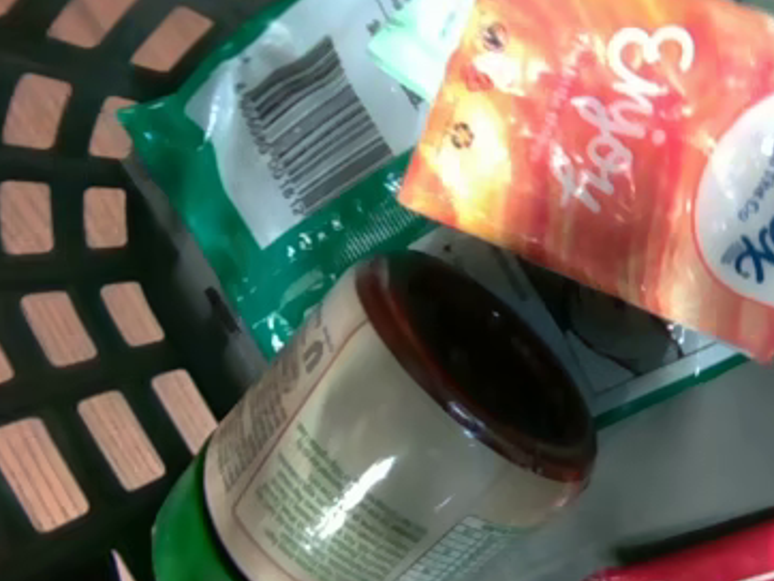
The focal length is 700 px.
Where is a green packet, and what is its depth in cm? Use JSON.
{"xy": [274, 144], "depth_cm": 18.1}
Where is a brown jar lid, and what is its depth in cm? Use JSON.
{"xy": [473, 355], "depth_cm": 13.6}
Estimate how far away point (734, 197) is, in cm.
11.4
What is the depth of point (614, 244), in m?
0.124
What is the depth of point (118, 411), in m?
0.172
